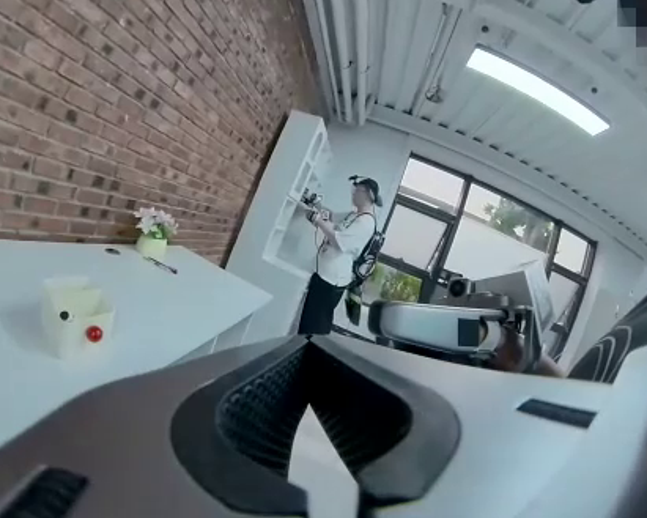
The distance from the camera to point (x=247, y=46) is nine hundred one millimetres.
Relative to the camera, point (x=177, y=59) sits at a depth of six hundred nineteen millimetres.
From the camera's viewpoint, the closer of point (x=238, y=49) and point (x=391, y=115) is point (x=238, y=49).
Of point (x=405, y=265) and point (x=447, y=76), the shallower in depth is point (x=447, y=76).
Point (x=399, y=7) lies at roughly one thousand one hundred thirty-seven millimetres from the camera.
